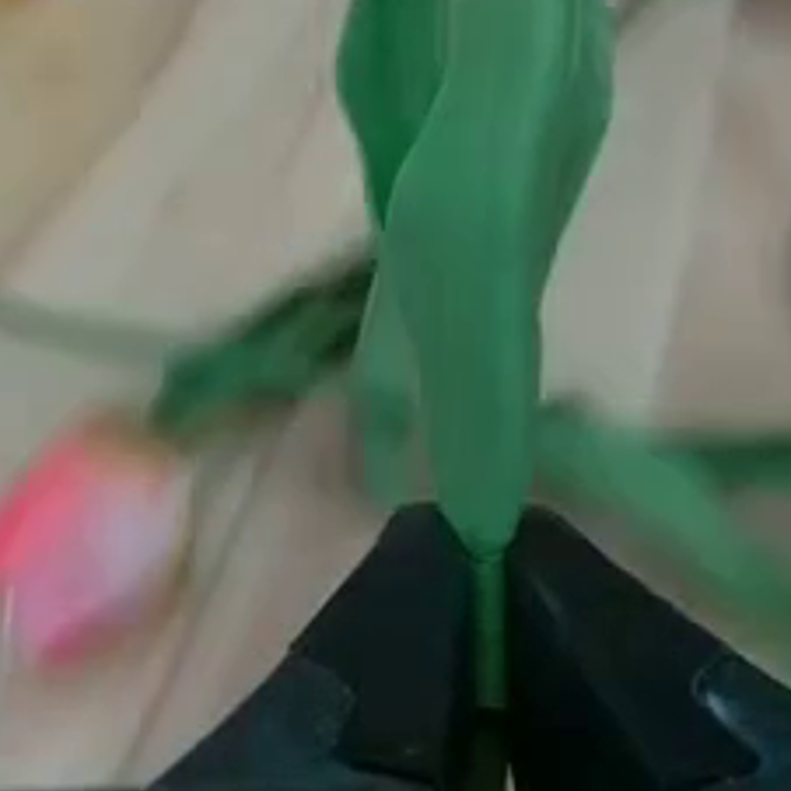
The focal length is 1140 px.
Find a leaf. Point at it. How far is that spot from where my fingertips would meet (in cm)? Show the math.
Where the fingertips would meet: pixel (481, 566), depth ≈ 11.0 cm
Leaf: pixel (610, 467), depth ≈ 23.1 cm
Forward = object depth − fingertip depth = 23.1 − 11.0 = 12.1 cm
Right of the fingertips ≈ 3.8 cm
Down from the fingertips ≈ 0.1 cm
Total distance = √(forward² + right² + down²) = √(12.1² + 3.8² + 0.1²) = 12.7 cm
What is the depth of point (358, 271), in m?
0.27
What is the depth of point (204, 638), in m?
0.22
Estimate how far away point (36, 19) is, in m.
0.34
